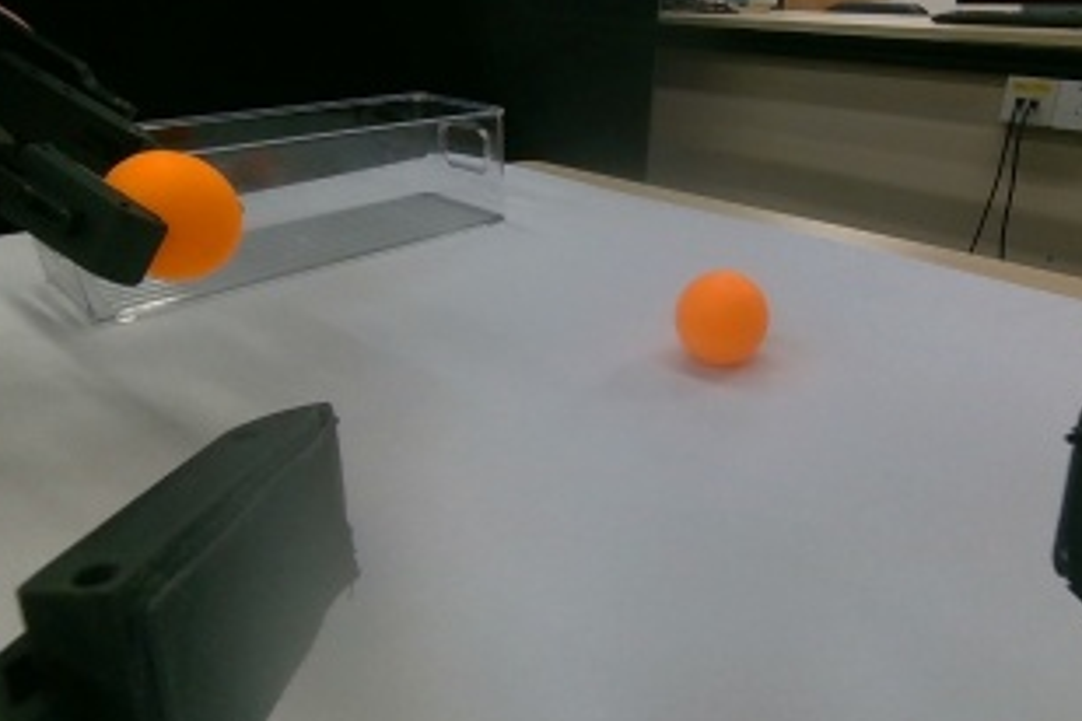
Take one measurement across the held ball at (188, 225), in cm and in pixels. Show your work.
Physical size ≈ 3.7 cm
Edges: (157, 152), (208, 271)
Apparent size = √((208 - 157)² + (271 - 152)²) = 129 px
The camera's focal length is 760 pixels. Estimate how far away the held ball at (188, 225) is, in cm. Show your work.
Depth = focal length × physical size / apparent size = 760 × 3.7 / 129 = 21.8 cm
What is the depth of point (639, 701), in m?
0.179
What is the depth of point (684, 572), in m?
0.217
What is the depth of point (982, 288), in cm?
40.5
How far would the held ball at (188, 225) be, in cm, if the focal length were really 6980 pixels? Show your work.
Depth = focal length × physical size / apparent size = 6980 × 3.7 / 129 = 200.2 cm
